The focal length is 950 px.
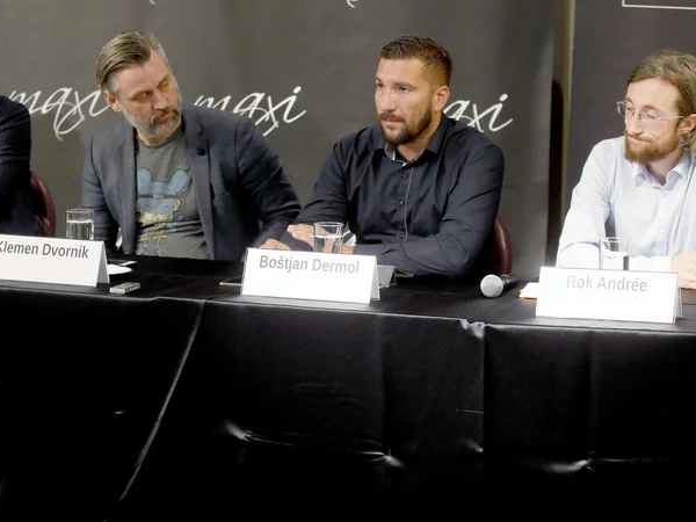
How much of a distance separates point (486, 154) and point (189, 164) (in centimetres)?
103

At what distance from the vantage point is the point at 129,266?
2481 millimetres

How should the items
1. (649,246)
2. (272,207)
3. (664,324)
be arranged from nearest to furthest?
1. (664,324)
2. (649,246)
3. (272,207)

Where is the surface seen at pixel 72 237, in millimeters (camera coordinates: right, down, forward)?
(-702, -61, 2388)

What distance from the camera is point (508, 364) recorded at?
1.88 metres

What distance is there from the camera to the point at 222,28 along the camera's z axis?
13.0 feet

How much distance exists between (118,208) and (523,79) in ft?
5.33

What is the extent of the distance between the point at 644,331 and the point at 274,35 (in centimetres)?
252

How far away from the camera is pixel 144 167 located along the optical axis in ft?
10.8

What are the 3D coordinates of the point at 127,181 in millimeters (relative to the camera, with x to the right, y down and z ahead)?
(-755, -272, 3209)

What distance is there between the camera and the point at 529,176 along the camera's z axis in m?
3.73

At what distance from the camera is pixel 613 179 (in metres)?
2.91

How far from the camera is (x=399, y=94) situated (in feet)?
9.62

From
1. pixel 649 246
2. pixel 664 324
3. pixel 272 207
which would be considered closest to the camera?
pixel 664 324

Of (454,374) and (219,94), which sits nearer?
(454,374)

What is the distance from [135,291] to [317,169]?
6.12ft

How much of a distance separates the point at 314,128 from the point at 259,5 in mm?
566

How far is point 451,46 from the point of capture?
3.76m

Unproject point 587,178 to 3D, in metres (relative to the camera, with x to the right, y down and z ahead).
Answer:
(0.73, -0.25, 2.93)

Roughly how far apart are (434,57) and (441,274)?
0.73 m

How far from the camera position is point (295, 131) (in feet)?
12.9

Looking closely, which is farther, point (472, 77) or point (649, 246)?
point (472, 77)

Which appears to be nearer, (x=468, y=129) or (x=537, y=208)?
(x=468, y=129)
